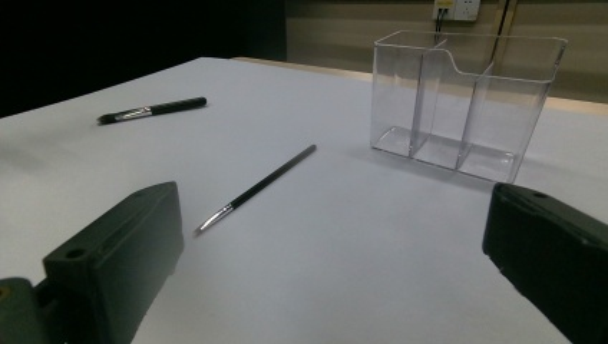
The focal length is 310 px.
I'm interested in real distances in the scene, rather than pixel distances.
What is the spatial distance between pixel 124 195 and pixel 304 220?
0.550ft

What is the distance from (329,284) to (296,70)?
429mm

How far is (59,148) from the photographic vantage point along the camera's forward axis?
1.211 feet

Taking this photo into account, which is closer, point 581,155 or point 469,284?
point 469,284

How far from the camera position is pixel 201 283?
0.195 metres

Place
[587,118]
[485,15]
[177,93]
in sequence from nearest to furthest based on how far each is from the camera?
[587,118], [177,93], [485,15]

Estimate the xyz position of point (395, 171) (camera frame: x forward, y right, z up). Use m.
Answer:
(0.277, 0.082, 0.000)

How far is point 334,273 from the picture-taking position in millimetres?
194

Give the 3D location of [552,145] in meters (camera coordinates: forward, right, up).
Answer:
(0.292, 0.236, 0.024)

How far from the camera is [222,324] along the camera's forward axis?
172 mm

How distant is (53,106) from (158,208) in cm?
56.7

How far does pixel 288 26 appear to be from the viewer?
174.6 cm

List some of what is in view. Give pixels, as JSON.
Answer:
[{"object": "clear plastic three-compartment organiser", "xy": [466, 101]}]

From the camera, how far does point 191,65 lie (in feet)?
2.094

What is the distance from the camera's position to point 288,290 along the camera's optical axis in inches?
7.34

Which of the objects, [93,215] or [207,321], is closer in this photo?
[207,321]

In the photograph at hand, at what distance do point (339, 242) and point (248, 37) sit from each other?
1182 mm

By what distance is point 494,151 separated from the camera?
240 mm
